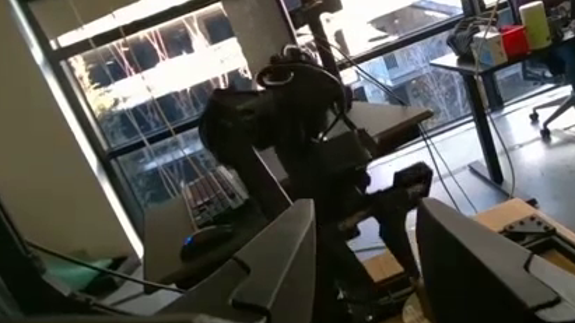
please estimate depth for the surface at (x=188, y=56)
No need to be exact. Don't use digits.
three hundred fifty-four centimetres
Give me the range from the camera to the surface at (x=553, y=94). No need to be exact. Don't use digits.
three hundred thirty centimetres
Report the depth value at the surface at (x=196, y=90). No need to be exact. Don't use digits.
three hundred sixty-one centimetres
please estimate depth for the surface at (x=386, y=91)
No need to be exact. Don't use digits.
three hundred forty-five centimetres
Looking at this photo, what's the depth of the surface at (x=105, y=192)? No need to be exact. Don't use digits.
three hundred sixty-one centimetres
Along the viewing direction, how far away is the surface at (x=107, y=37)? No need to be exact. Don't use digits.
three hundred fifty centimetres
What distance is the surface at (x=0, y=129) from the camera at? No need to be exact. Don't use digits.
three hundred thirty-nine centimetres
